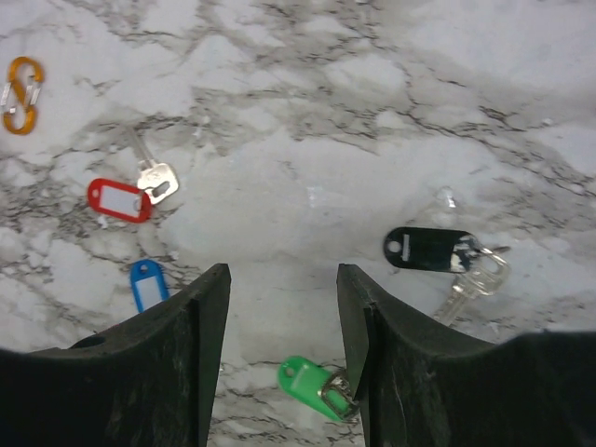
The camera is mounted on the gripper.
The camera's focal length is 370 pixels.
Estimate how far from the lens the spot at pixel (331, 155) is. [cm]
~20.4 cm
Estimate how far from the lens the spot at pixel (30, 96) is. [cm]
~24.4 cm
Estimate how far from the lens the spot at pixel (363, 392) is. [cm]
~9.8 cm
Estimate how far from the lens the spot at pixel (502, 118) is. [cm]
~18.5 cm
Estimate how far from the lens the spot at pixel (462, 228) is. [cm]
~19.0 cm
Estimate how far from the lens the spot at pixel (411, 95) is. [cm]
~19.4 cm
